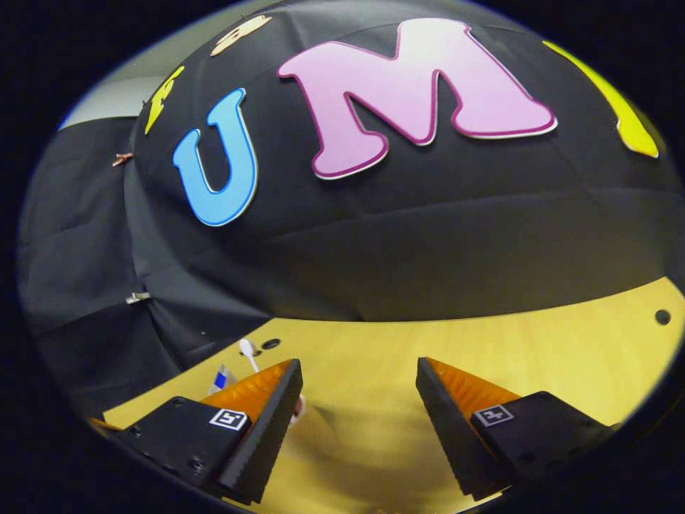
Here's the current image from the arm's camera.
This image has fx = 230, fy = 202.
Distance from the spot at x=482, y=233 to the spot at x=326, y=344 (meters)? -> ~0.376 meters.
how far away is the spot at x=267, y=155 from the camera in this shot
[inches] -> ~14.6 inches.
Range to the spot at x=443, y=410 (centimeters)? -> ~7.7 centimeters.
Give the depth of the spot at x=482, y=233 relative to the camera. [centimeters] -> ~28.9 centimeters.
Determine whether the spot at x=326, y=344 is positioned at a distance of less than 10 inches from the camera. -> Nope.
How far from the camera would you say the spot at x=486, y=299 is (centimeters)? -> ~32.7 centimeters.
